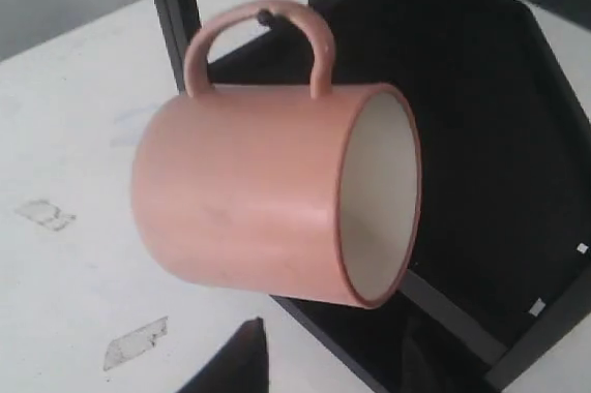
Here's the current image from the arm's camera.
Q1. The rack hook at pixel 267,13, left of the hand or right of it?
A1. left

Q2. Along the approach axis, how far is the rack hook at pixel 267,13 ahead of the jaws (millimetres)?
A2. around 70 mm

Q3. State the up/down offset of the rack hook at pixel 267,13 from the gripper's pointing line in the gripper's frame. (in millimetres)
A3. up by 76 mm

